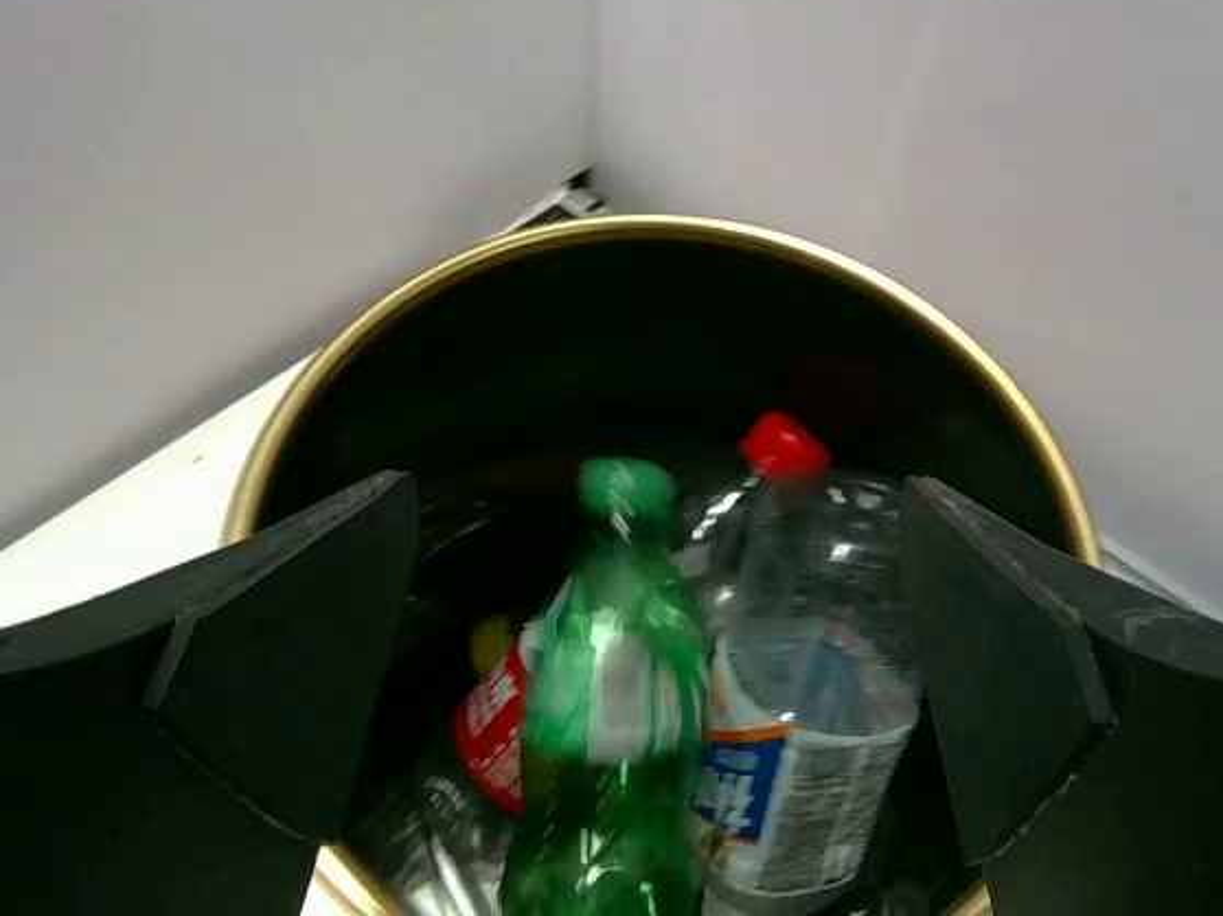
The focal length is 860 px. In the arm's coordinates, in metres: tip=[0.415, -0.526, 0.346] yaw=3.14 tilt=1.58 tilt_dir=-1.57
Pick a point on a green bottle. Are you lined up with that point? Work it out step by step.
Green bottle: at (616, 702)
Spot straight below the gripper: (621, 734)
Offset right in the picture ≈ -0.002 m
Offset up in the picture ≈ 0.008 m
Picture right, in the arm's axes = (cos(yaw), sin(yaw)) = (cos(3.14), sin(3.14)) = (-1.000, 0.002)
Picture up, in the arm's axes = (-sin(yaw), cos(yaw)) = (-0.002, -1.000)
Move = offset right · picture right + offset up · picture up = -0.002 · (-1.000, 0.002) + 0.008 · (-0.002, -1.000) = (0.002, -0.008) m
New position = tip + move = (0.415, -0.526) + (0.002, -0.008) = (0.417, -0.534) m
Length of the move = √(0.002² + (-0.008)²) = 0.008 m
Lined up (within 0.02 m)? 0.008 < 0.02, so yes
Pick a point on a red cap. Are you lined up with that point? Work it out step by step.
Red cap: at (776, 445)
Spot straight below the gripper: (621, 734)
Offset right in the picture ≈ 0.053 m
Offset up in the picture ≈ 0.111 m
Picture right, in the arm's axes = (cos(yaw), sin(yaw)) = (cos(3.14), sin(3.14)) = (-1.000, 0.002)
Picture up, in the arm's axes = (-sin(yaw), cos(yaw)) = (-0.002, -1.000)
Move = offset right · picture right + offset up · picture up = 0.053 · (-1.000, 0.002) + 0.111 · (-0.002, -1.000) = (-0.053, -0.111) m
New position = tip + move = (0.415, -0.526) + (-0.053, -0.111) = (0.362, -0.637) m
Length of the move = √((-0.053)² + (-0.111)²) = 0.123 m
Lined up (within 0.02 m)? 0.123 ≥ 0.02, so no
